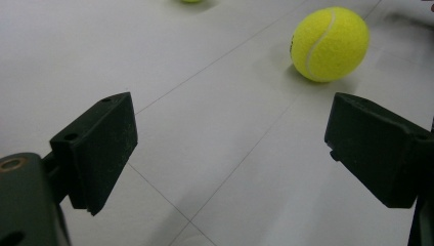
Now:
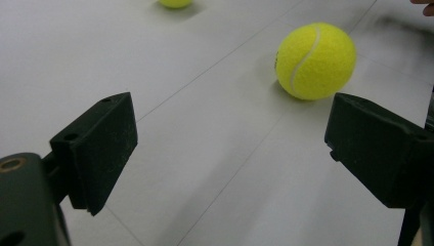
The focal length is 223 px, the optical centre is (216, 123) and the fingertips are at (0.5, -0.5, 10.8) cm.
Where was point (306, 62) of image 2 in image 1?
[323, 41]
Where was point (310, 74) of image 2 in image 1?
[326, 53]
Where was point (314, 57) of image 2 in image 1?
[330, 37]
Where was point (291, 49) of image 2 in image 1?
[307, 31]
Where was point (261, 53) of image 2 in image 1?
[274, 42]
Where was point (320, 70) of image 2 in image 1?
[336, 48]
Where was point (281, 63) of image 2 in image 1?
[297, 44]
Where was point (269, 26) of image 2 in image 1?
[280, 19]
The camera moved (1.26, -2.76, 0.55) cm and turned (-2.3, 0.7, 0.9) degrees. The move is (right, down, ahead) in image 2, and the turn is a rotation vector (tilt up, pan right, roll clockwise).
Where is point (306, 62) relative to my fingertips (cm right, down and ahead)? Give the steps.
Same point in image 1: (323, 41)
Lens distortion: small
Without the rotation = (323, 41) rotated by (2.3, -0.7, -0.9) degrees = (320, 30)
Shift in y = 30 - 62 = -32 px
Pixels from centre = 30 - 123 = -93 px
Depth = (focal length * move down - pixels from centre * move ahead) / shift = (223 * (-2.76) - (-93) * 0.55) / (-32) = (-615.48 - (-51.15)) / (-32) = -564.33 / (-32) = 17.6 cm
Right of the camera = (x - centre x) * depth / focal length = (306 - 216) * 17.6 / 223 = 7.1 cm
Down from the camera = (y - centre y) * depth / focal length = (62 - 123) * 17.6 / 223 = -4.8 cm
From the fingertips = (right, down, depth) - fingertips = (7.1, -4.8, 17.6) - (0.5, -0.5, 10.8) = (6.6, -4.3, 6.8) cm
Between the fingers? no
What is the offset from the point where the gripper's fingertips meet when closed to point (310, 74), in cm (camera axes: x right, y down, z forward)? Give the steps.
Same point in image 1: (326, 53)
Lens distortion: small
Without the rotation = (326, 53) rotated by (2.3, -0.7, -0.9) degrees = (323, 42)
Shift in y = 42 - 74 = -32 px
Pixels from centre = 42 - 123 = -81 px
Depth = (focal length * move down - pixels from centre * move ahead) / shift = (223 * (-2.76) - (-81) * 0.55) / (-32) = (-615.48 - (-44.55)) / (-32) = -570.93 / (-32) = 17.8 cm
Right of the camera = (x - centre x) * depth / focal length = (310 - 216) * 17.8 / 223 = 7.5 cm
Down from the camera = (y - centre y) * depth / focal length = (74 - 123) * 17.8 / 223 = -3.9 cm
From the fingertips = (right, down, depth) - fingertips = (7.5, -3.9, 17.8) - (0.5, -0.5, 10.8) = (7.0, -3.4, 7.0) cm
Between the fingers? no
